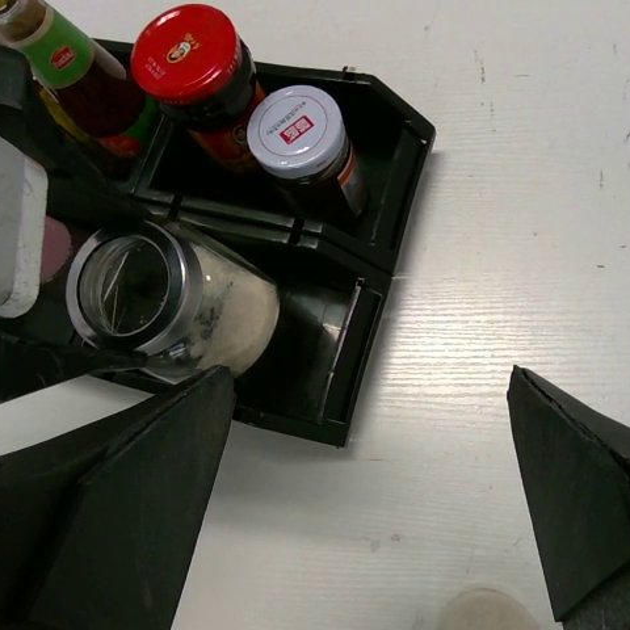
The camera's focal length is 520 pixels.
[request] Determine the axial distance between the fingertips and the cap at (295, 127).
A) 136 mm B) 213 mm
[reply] B
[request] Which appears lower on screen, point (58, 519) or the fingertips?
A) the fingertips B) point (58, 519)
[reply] B
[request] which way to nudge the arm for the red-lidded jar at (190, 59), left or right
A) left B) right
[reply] A
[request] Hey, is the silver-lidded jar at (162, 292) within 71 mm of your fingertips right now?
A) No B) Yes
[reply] A
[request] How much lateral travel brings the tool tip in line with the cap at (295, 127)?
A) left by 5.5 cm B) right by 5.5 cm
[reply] A
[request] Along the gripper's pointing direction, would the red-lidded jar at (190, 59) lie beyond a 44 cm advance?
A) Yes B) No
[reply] B
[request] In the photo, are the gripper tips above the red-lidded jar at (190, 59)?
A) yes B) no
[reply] B
